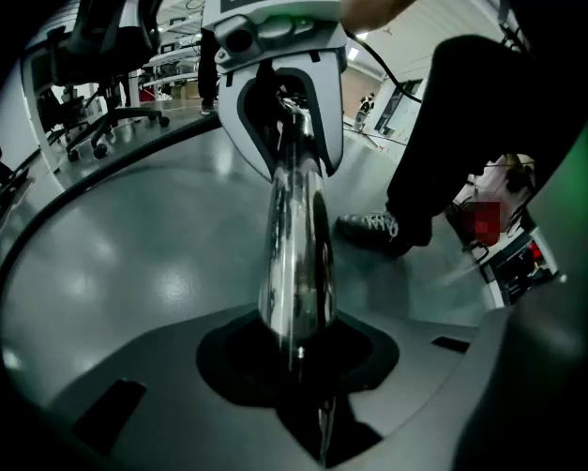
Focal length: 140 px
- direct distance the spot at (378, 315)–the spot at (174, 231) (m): 0.495
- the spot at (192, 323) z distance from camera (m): 0.183
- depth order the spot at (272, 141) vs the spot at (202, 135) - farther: spot at (202, 135)
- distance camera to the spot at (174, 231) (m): 0.254
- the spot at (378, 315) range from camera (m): 0.279
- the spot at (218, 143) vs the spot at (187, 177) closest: spot at (187, 177)
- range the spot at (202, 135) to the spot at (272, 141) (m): 0.713
